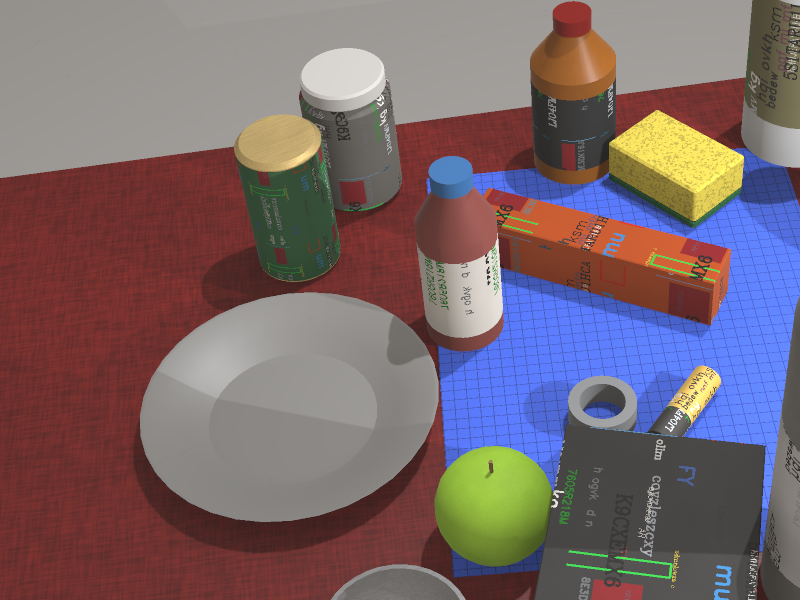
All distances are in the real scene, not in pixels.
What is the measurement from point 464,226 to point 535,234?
0.363ft

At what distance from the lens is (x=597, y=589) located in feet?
2.673

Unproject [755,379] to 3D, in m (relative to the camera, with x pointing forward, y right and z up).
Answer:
(1.022, 0.252, -0.056)

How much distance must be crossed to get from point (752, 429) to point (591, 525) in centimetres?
20.0

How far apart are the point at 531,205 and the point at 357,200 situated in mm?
152

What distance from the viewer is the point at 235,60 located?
294.0cm

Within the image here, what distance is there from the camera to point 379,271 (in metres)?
1.140

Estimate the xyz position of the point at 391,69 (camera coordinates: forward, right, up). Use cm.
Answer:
(286.4, -1.7, 45.9)

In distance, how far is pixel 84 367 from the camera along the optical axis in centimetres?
109.8

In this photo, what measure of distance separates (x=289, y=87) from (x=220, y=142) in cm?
20.1

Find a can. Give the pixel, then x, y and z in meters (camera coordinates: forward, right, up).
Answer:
(288,197), at (1.074, -0.083, 0.076)

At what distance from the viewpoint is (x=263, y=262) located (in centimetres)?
113.9

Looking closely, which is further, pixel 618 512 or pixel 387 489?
pixel 387 489

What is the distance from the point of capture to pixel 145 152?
275.4 cm

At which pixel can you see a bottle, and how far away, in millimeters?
(573, 98), 1127 millimeters

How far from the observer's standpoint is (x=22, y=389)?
108.8cm

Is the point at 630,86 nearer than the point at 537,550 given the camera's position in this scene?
No

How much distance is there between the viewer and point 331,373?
1.063 metres

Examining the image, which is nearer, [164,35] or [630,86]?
[630,86]
